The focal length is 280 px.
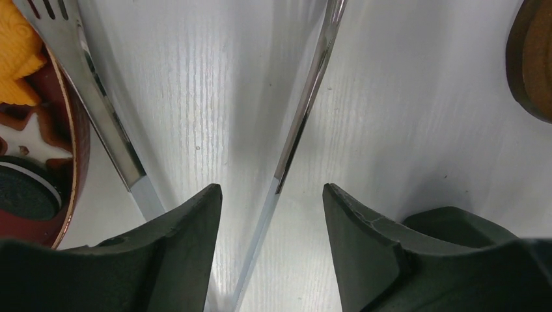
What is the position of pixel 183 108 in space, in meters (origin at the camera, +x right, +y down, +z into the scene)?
(-0.054, -0.029, 0.167)

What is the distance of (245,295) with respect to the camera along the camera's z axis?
22.6cm

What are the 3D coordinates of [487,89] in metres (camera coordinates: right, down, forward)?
(0.127, -0.040, 0.166)

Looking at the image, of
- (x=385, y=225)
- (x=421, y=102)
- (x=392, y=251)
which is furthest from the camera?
(x=421, y=102)

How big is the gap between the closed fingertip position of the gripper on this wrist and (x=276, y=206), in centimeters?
4.8

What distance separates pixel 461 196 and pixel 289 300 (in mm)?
152

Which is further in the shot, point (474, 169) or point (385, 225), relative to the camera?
point (474, 169)

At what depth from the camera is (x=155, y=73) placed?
15.9 cm

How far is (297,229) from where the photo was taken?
202 mm

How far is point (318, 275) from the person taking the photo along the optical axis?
0.718 feet

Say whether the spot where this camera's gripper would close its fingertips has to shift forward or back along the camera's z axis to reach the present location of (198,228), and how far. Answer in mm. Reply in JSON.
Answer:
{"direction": "back", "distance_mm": 45}

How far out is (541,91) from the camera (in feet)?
0.515

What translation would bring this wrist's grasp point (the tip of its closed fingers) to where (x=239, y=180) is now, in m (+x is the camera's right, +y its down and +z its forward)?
(-0.021, -0.001, 0.036)

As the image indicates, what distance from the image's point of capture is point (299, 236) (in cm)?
20.5

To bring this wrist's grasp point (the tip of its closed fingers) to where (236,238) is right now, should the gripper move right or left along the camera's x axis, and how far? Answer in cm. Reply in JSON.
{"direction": "left", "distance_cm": 2.6}

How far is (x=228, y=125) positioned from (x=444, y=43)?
5.21 inches

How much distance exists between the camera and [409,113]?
0.171 meters

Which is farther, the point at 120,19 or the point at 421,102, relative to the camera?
the point at 421,102

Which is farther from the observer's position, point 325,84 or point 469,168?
point 469,168

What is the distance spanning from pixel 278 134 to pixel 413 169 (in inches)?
3.64

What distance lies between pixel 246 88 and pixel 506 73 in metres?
0.152

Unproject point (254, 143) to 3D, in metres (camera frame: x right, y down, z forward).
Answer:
(-0.013, -0.008, 0.176)

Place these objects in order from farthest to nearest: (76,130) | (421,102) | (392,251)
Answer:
(421,102) → (76,130) → (392,251)

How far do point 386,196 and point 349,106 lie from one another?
7.0 cm

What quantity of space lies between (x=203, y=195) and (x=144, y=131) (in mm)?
77

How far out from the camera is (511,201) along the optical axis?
7.71 inches

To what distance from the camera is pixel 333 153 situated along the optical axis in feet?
0.591
